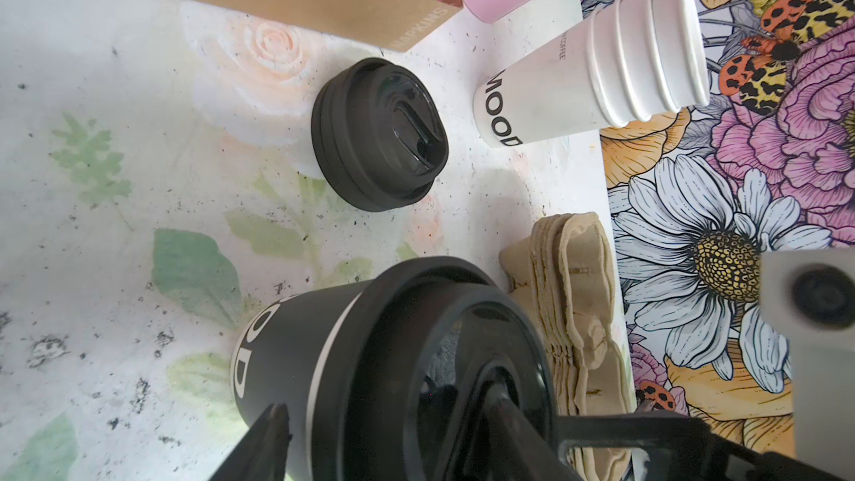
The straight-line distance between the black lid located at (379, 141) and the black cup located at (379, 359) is 13.4 cm.
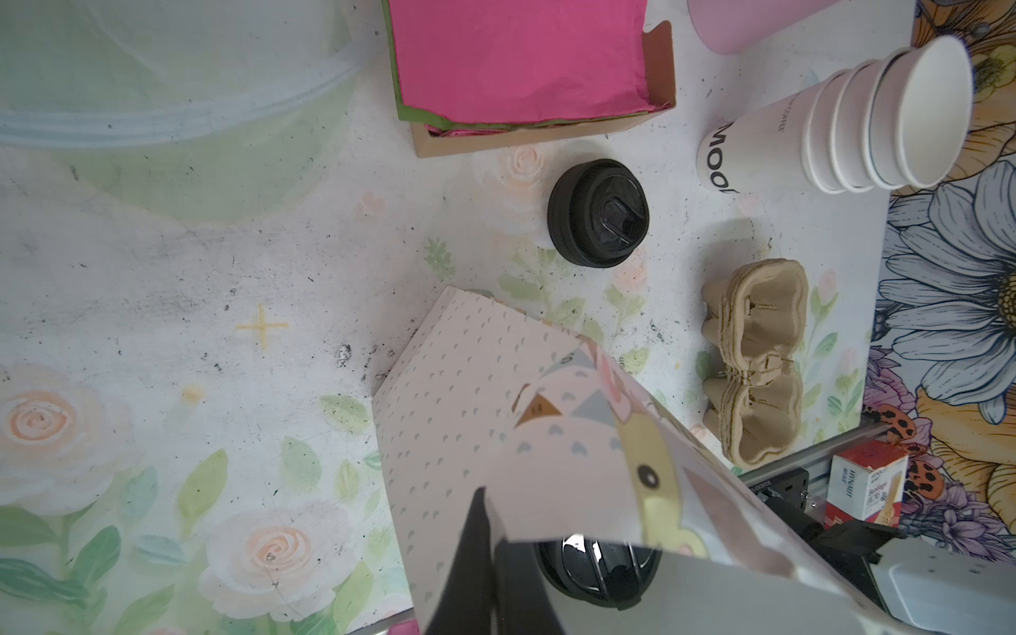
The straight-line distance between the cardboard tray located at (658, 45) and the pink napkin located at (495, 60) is 14.4 cm.
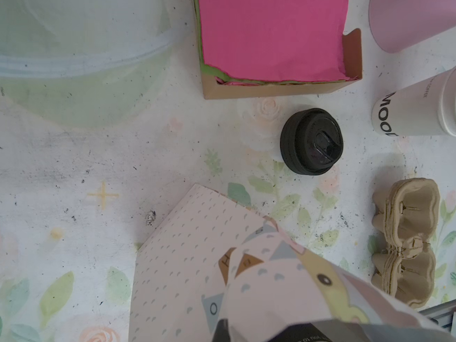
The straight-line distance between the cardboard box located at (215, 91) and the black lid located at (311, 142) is 14.4 cm.
